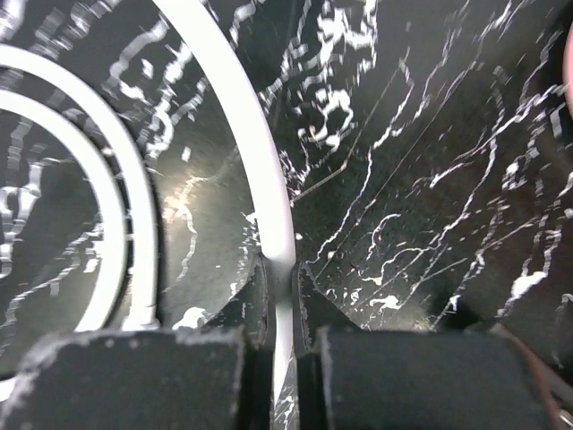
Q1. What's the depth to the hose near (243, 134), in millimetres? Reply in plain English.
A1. The distance between the camera and the hose near (243, 134) comes out to 128 millimetres.

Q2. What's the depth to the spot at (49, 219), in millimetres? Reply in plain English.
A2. The distance between the camera and the spot at (49, 219) comes out to 261 millimetres.

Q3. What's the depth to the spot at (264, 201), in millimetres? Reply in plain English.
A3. The distance between the camera and the spot at (264, 201) comes out to 131 millimetres.

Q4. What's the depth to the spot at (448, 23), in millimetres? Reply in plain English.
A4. The distance between the camera and the spot at (448, 23) comes out to 249 millimetres.

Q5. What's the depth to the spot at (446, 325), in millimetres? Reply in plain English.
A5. The distance between the camera and the spot at (446, 325) comes out to 257 millimetres.

